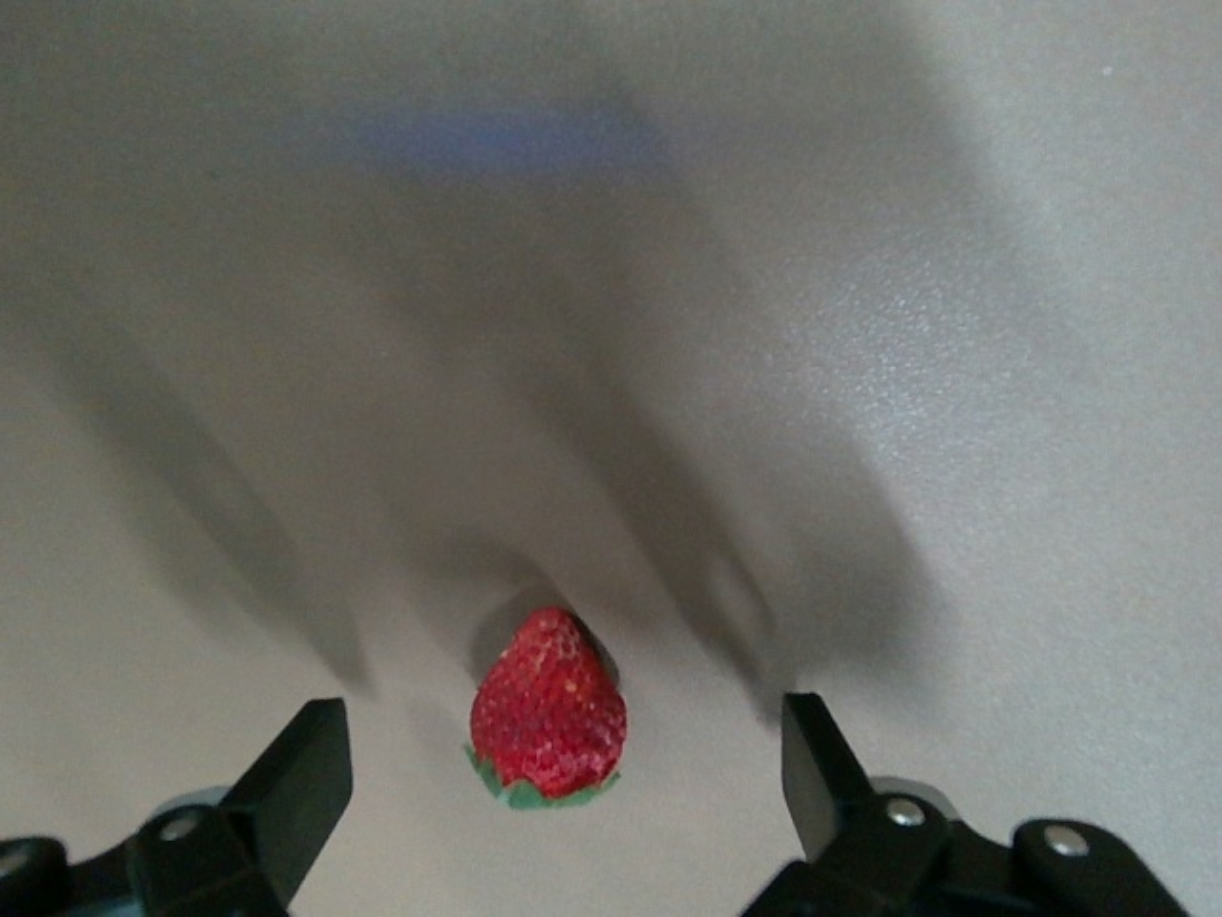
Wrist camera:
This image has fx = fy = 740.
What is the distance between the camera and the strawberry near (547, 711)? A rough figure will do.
It's roughly 5 in from the lens.
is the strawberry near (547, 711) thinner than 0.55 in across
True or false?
false
